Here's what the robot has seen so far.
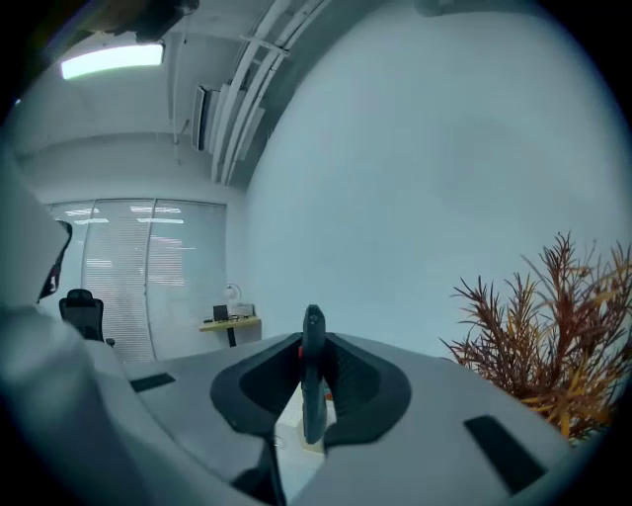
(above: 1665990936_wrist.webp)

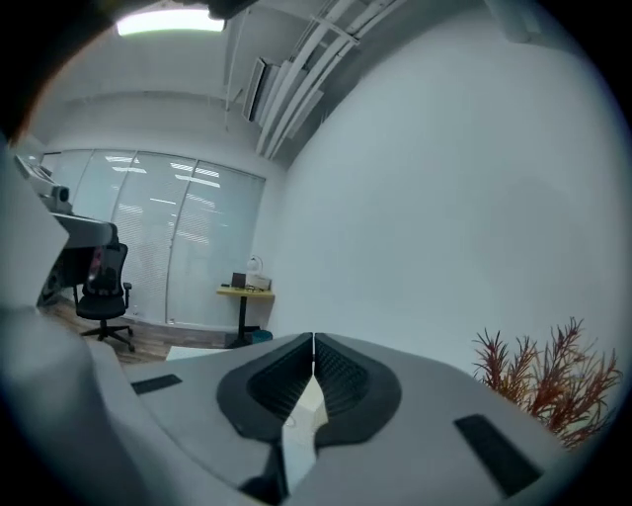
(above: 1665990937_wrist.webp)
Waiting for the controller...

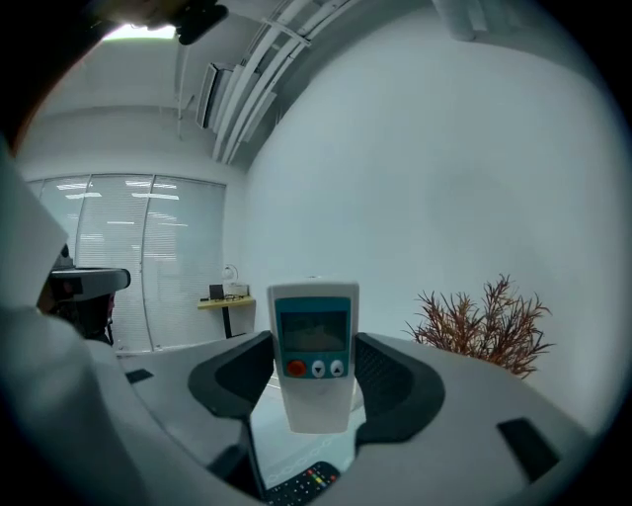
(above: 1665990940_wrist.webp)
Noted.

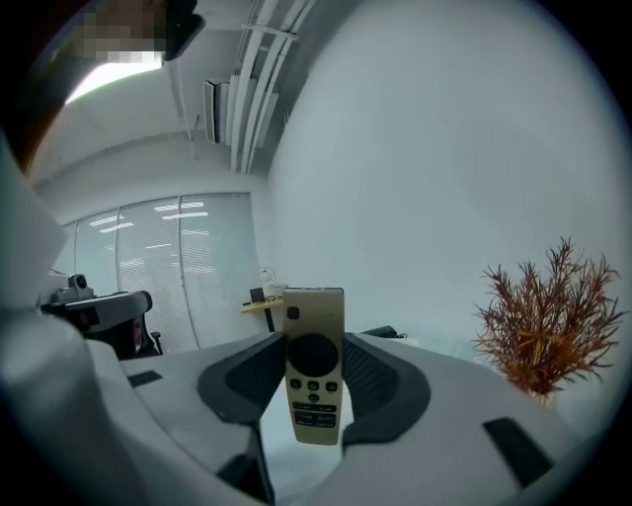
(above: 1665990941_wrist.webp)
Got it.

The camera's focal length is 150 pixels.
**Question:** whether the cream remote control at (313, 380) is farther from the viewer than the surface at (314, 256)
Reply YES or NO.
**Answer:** NO

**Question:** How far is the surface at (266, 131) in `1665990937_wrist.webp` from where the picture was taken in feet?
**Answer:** Its depth is about 5.3ft.

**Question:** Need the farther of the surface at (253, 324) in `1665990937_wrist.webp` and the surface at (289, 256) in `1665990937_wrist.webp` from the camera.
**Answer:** It's the surface at (253, 324) in `1665990937_wrist.webp`.

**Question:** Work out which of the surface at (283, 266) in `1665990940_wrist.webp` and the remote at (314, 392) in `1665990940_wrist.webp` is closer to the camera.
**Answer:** Closer: the remote at (314, 392) in `1665990940_wrist.webp`

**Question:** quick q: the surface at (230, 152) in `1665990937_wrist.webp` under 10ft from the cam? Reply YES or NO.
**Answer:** YES

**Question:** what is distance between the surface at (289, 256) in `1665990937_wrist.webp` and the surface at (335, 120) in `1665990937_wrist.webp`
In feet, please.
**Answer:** That's roughly 4.4ft.

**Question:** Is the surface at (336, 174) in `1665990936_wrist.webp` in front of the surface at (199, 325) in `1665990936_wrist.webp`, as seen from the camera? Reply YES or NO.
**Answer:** YES

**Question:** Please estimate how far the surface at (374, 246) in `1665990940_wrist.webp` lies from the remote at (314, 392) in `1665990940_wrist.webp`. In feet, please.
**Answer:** The distance is about 1.7ft.

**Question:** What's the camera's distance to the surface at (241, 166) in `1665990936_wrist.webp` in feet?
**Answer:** Approximately 7.4ft.

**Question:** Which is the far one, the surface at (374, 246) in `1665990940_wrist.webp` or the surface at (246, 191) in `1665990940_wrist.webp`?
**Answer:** The more distant is the surface at (246, 191) in `1665990940_wrist.webp`.

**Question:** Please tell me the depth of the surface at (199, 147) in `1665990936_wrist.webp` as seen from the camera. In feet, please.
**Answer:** Roughly 4.6ft.

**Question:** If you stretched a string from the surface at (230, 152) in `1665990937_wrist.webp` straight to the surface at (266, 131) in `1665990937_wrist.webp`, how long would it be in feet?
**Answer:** The distance is about 2.3ft.

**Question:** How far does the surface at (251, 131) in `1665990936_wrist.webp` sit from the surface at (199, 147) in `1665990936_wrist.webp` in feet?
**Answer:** ~2.6ft

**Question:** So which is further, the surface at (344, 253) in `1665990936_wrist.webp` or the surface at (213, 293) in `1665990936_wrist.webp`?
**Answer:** The surface at (213, 293) in `1665990936_wrist.webp` is further.

